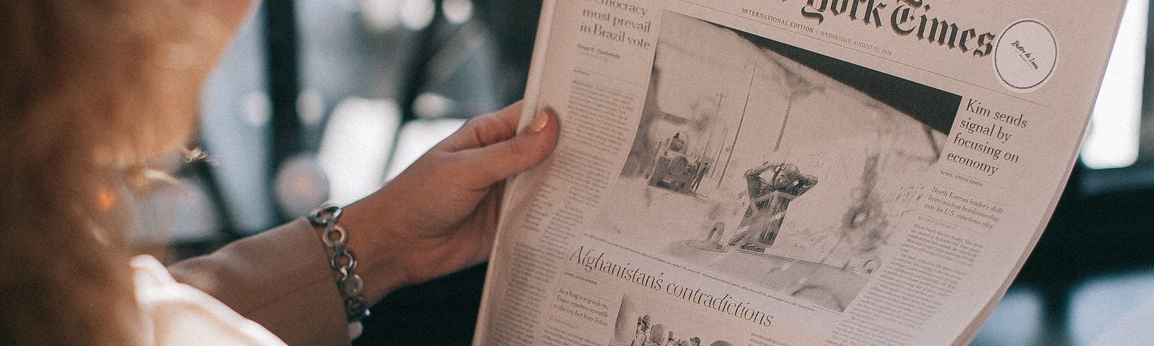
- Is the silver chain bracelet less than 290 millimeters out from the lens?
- No
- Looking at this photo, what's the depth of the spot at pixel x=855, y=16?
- Around 315 millimeters.
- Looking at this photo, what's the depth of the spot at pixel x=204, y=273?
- Looks like 381 millimeters.
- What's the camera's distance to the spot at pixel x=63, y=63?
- It's 209 millimeters away.
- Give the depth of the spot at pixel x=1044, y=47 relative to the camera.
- Looks like 304 millimeters.
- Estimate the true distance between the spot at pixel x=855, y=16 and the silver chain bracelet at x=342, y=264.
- approx 258 millimeters
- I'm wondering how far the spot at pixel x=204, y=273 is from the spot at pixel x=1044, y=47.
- approx 351 millimeters
